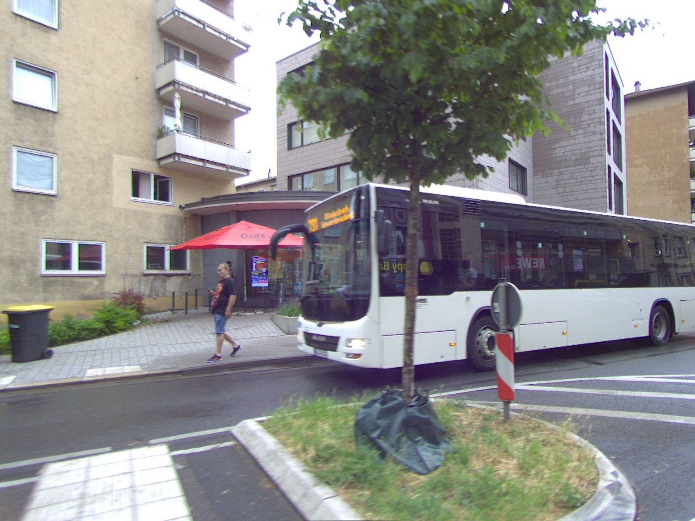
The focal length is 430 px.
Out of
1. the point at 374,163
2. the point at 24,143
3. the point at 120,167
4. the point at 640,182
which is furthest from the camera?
the point at 640,182

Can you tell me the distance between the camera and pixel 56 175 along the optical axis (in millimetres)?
14680

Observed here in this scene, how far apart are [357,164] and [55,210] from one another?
14473 millimetres

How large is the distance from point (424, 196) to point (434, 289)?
354 cm

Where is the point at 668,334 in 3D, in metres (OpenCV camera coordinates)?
(7.93, 1.76, 10.42)

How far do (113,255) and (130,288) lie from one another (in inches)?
53.2

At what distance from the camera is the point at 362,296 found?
644 cm

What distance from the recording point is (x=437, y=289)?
6.82m

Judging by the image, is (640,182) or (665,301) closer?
(665,301)

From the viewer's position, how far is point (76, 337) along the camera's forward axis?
1121cm

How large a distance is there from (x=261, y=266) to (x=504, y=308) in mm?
14853

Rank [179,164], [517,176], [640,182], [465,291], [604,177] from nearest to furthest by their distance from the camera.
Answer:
[465,291]
[179,164]
[604,177]
[517,176]
[640,182]

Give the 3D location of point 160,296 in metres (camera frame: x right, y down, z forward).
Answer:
(-7.54, 1.41, 17.33)

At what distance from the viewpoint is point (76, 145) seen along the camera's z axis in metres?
15.2

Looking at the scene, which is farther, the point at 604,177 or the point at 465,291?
the point at 604,177

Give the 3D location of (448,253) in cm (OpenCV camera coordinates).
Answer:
(167, -11, 700)

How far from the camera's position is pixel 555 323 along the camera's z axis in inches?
322

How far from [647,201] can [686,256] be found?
3427 centimetres

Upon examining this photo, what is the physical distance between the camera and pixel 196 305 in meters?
18.0

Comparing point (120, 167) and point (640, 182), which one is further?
point (640, 182)

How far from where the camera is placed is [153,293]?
17107 millimetres

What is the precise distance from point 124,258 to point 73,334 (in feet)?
18.9

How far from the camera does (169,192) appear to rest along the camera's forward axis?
58.8 feet
